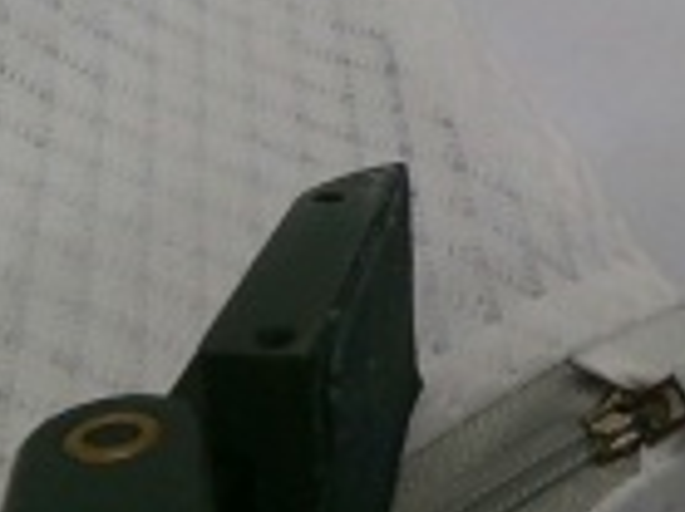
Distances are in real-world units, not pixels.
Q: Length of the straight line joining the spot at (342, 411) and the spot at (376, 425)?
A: 1.4 cm
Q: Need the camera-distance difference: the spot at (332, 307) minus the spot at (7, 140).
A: -6.2 cm
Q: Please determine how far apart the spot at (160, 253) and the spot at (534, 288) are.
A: 4.7 cm
